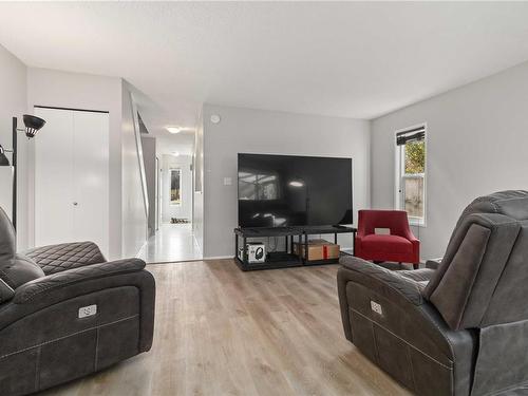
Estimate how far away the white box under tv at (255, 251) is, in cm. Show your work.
Edges: (256, 242), (256, 263)
Real span ≈ 30.5 cm
Span in the image = 263 - 242 = 21 px
Focal length ≈ 270 px
Depth = focal length × real span / span in the image = 270 × 30.5 / 21 = 392.1 cm
